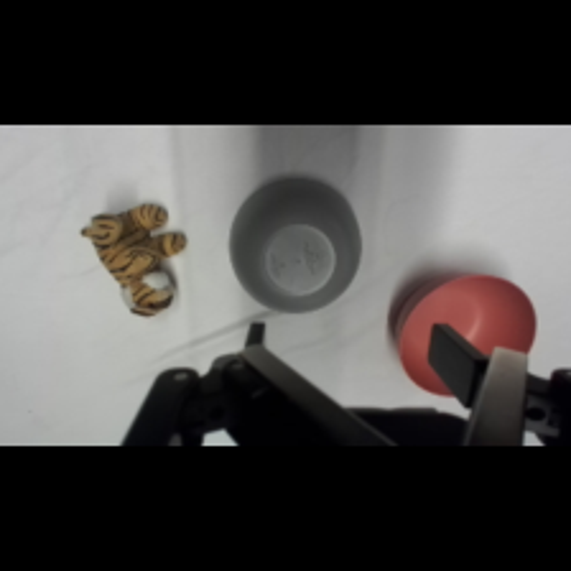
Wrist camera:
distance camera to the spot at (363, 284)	43.8 cm
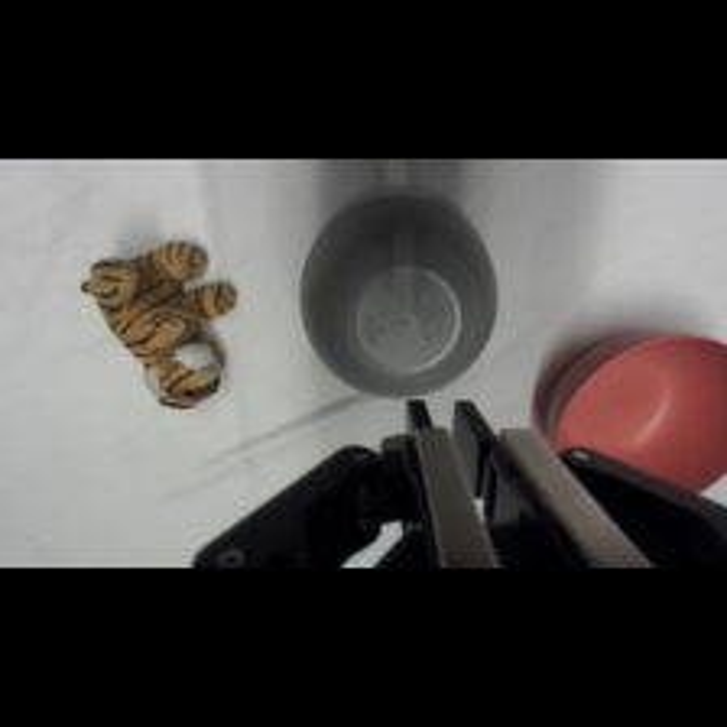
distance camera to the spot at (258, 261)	34.2 cm
